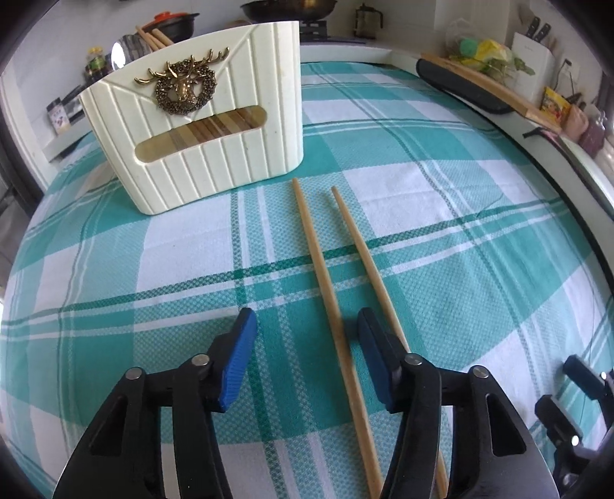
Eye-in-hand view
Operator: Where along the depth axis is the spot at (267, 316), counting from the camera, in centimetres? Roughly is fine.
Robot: 12 cm.
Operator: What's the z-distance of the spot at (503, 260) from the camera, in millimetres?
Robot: 136 mm.
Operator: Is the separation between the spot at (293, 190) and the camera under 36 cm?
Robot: Yes.
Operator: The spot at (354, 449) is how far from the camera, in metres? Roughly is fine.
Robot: 0.08 m.
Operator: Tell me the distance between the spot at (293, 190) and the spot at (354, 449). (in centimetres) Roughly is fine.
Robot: 17 cm.
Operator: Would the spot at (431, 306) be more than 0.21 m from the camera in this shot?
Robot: No.
